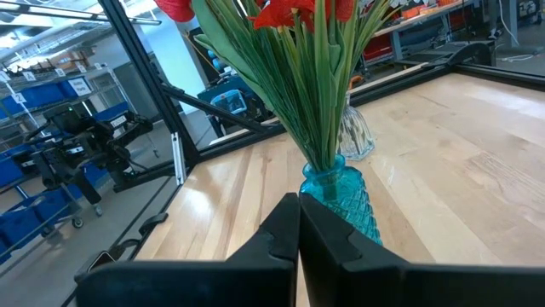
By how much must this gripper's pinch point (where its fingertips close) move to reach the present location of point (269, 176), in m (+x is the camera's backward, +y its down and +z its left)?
(-0.443, 0.022, 0.020)

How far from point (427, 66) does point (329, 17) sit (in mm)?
692

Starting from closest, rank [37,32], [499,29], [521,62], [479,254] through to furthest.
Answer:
1. [479,254]
2. [521,62]
3. [499,29]
4. [37,32]

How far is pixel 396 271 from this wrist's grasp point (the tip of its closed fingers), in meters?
0.071

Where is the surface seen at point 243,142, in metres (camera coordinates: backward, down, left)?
(-0.775, -0.036, 0.087)

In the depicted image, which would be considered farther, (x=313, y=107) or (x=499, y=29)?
(x=499, y=29)

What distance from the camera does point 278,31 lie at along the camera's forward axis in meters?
0.178

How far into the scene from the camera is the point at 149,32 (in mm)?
4708

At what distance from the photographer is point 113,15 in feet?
2.174

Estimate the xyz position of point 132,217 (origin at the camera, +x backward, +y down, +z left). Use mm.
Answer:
(-2941, 666, 1520)

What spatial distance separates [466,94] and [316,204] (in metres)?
0.601

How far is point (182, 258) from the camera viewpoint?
41.1 cm

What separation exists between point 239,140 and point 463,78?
0.574 m

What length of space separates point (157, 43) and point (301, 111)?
5.333m

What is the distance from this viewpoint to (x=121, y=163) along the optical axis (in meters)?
0.823

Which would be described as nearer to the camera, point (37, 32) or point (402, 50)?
point (402, 50)

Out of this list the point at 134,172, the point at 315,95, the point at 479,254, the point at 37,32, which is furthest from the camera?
the point at 37,32

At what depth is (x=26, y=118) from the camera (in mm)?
3043

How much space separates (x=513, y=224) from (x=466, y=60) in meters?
0.566

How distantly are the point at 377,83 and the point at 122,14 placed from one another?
69.2 cm

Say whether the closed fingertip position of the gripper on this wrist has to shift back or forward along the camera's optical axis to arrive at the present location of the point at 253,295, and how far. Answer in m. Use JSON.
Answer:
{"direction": "back", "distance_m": 0.073}

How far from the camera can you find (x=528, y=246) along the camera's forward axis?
0.237 meters

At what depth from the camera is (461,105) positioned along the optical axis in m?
0.513

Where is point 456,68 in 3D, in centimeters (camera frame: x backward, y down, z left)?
(-67.1, -21.3, -44.8)

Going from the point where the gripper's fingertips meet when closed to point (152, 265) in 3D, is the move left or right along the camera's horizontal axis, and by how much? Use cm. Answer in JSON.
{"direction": "left", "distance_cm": 2.6}

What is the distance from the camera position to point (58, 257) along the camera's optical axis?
2.746 meters

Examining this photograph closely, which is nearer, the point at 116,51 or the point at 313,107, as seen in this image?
the point at 313,107
